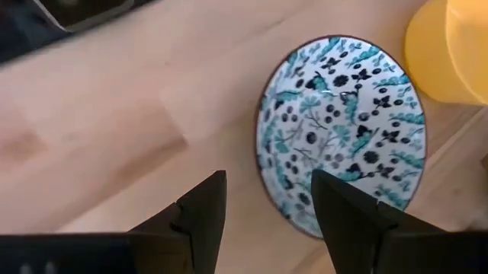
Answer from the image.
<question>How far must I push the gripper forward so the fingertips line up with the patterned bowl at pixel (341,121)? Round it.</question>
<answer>Approx. 3 inches.</answer>
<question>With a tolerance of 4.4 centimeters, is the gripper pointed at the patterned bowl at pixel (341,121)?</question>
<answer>No</answer>
